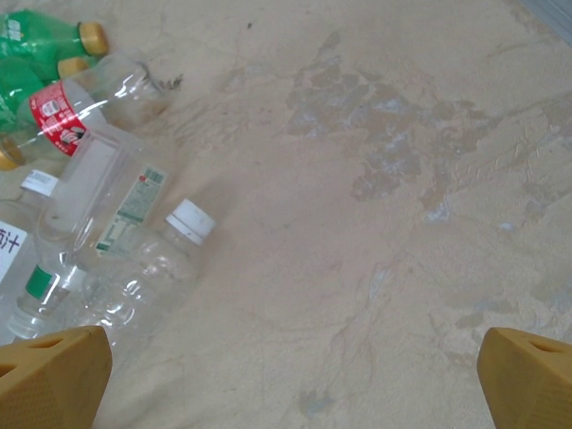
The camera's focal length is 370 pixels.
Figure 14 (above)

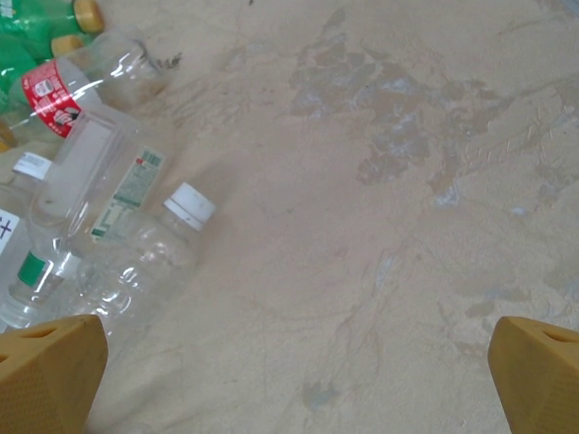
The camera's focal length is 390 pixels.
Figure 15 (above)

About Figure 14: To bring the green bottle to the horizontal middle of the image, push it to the right.
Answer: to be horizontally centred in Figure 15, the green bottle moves right.
